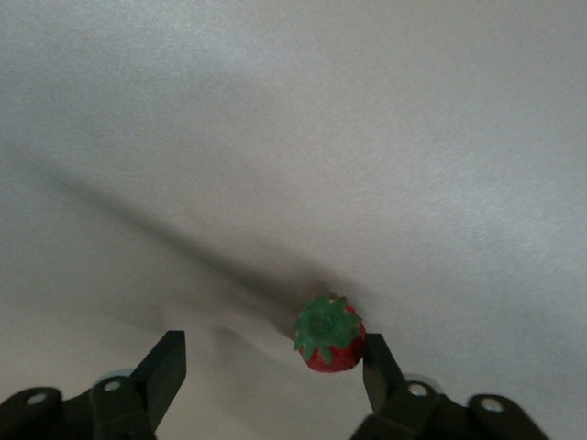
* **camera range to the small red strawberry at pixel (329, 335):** 6 in
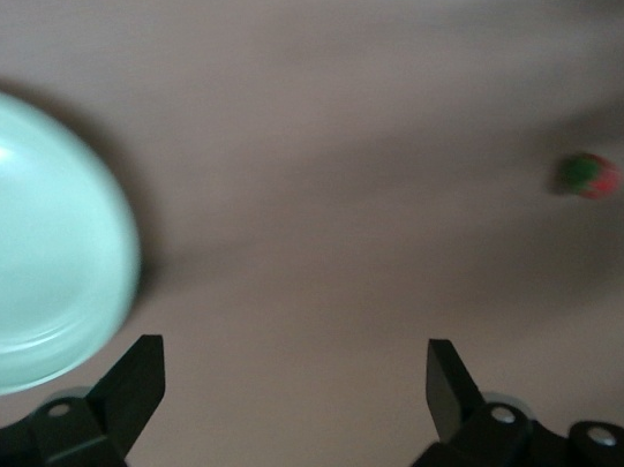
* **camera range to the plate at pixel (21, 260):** 11 in
